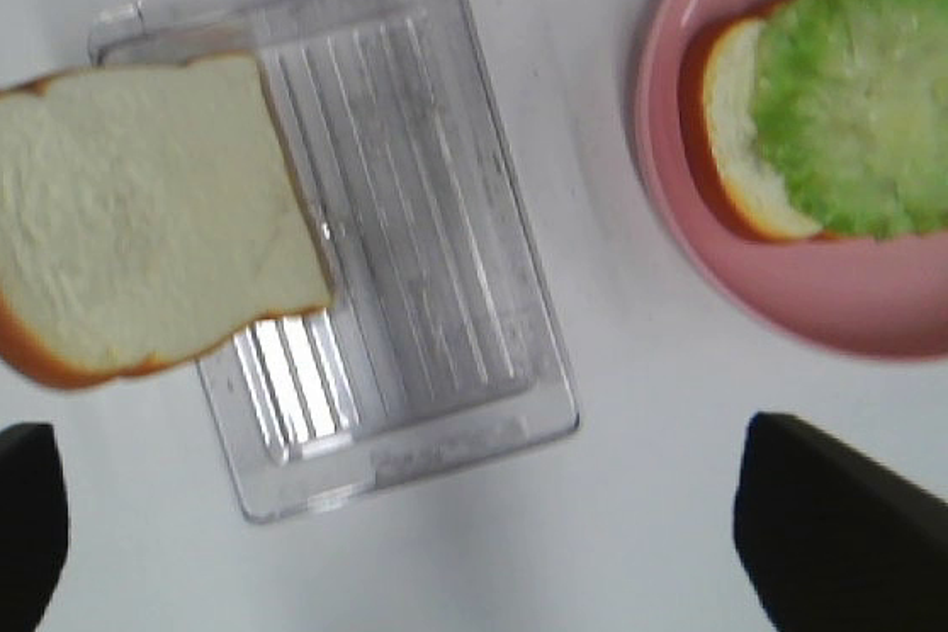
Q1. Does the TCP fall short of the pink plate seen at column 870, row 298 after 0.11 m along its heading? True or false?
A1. true

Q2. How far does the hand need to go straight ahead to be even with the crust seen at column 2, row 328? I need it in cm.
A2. 10.9 cm

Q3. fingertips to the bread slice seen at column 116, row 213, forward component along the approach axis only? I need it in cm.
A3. 14.7 cm

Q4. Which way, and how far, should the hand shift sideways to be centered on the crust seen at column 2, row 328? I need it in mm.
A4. left 108 mm

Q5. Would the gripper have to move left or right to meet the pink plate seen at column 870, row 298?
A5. right

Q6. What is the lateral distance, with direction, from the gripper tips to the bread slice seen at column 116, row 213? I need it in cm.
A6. left 8.6 cm

